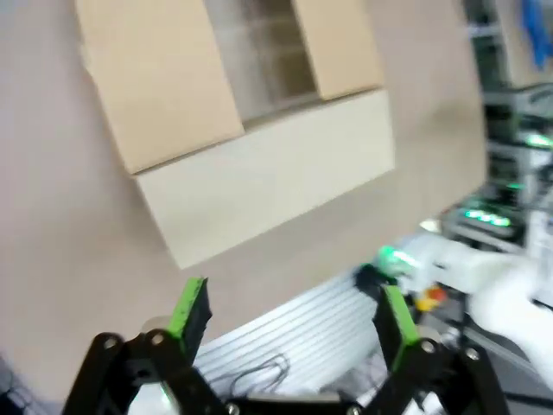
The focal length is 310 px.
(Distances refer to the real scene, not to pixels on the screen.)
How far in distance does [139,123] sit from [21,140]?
200 mm

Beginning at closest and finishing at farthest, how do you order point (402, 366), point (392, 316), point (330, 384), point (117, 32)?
point (402, 366) → point (392, 316) → point (117, 32) → point (330, 384)

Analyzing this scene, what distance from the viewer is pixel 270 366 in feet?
2.465

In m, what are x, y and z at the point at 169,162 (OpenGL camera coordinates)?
(-0.112, 0.052, -0.312)

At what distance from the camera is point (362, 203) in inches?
22.27

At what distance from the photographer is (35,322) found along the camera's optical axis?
1.185ft

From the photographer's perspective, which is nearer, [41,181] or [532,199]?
[41,181]

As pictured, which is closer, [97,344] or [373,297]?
[97,344]

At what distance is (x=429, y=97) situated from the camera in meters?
0.590

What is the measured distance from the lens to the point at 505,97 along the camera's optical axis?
1.173 metres

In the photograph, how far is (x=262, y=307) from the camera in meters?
0.525

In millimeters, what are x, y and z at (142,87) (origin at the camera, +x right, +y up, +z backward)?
(-134, 124, -276)

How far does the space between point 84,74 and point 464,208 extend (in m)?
2.269

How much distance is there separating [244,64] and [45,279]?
16.79 inches

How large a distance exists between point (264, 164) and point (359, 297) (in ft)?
2.027

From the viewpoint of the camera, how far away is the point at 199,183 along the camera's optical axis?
32.9 centimetres

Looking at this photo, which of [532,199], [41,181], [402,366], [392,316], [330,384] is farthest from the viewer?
[532,199]

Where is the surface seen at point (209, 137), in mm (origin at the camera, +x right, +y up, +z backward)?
(-71, 78, -319)

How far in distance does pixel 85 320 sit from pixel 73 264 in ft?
0.311

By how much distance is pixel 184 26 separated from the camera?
27.7 centimetres

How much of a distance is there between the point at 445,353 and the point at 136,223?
15.92 inches

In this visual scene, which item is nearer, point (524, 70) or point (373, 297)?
point (373, 297)

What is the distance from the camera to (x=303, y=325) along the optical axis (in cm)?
76.9
